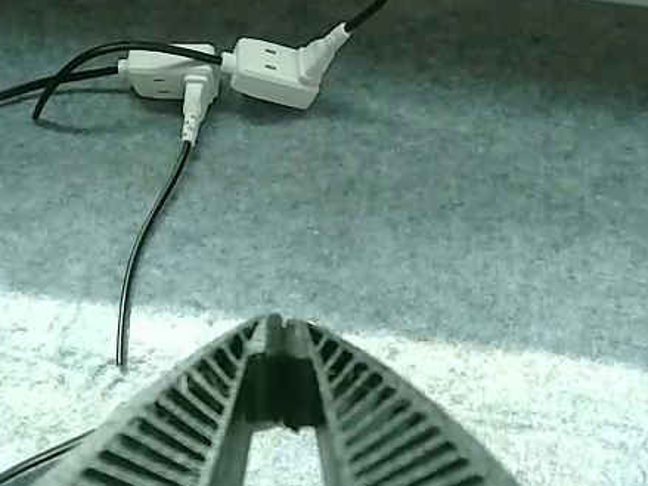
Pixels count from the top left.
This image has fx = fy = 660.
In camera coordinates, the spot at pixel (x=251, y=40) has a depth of 14.8in.
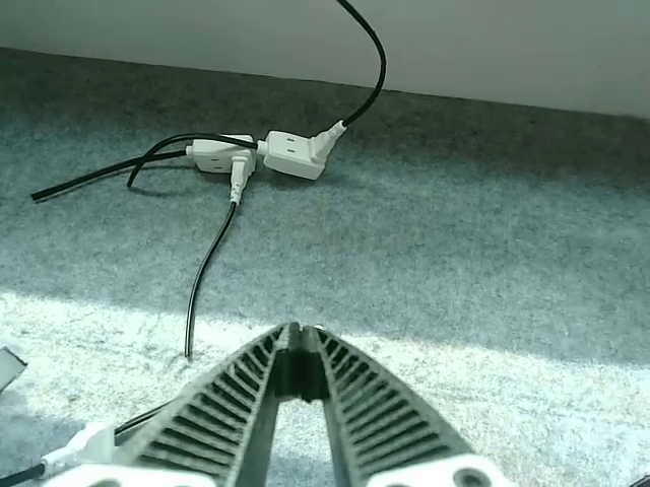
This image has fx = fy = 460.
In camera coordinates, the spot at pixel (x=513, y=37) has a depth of 16.1in.
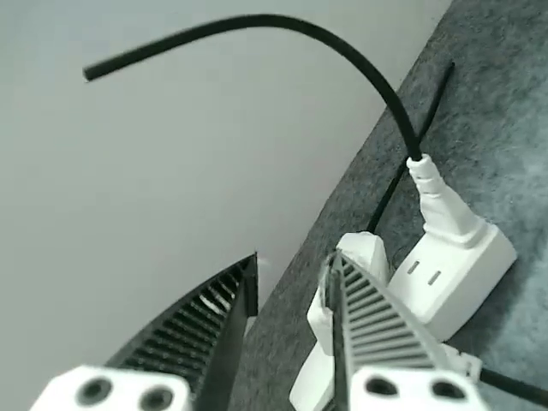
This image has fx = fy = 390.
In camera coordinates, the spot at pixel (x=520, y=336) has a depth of 5.6in.
